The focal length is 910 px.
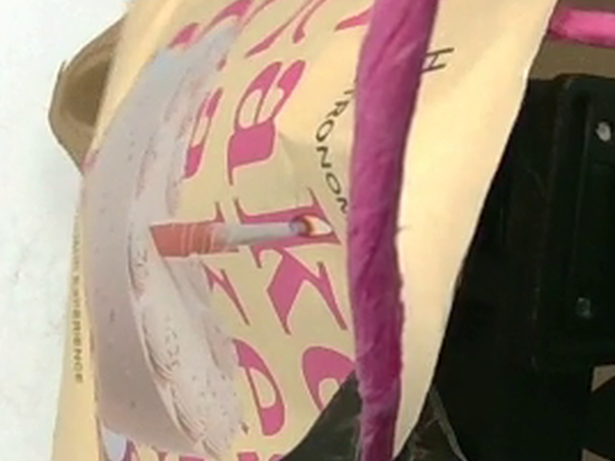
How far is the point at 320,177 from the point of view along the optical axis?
0.157m

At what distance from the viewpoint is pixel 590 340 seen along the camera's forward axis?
149 millimetres

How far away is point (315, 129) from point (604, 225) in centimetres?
5.2

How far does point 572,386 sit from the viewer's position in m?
0.157

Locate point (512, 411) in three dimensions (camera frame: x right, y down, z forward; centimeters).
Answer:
(3.6, 3.1, 15.2)

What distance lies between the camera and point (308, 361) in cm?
16.3

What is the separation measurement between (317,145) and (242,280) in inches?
1.38

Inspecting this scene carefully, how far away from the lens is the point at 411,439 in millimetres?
110

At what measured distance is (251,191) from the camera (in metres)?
0.175

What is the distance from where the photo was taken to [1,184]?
54.3 centimetres

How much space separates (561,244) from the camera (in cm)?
14.5

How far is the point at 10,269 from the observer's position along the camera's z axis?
0.514 metres

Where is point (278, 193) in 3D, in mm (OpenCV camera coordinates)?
(-5, -6, 167)

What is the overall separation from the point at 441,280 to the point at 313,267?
42 millimetres

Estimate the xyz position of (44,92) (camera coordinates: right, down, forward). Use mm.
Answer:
(-153, -80, 562)
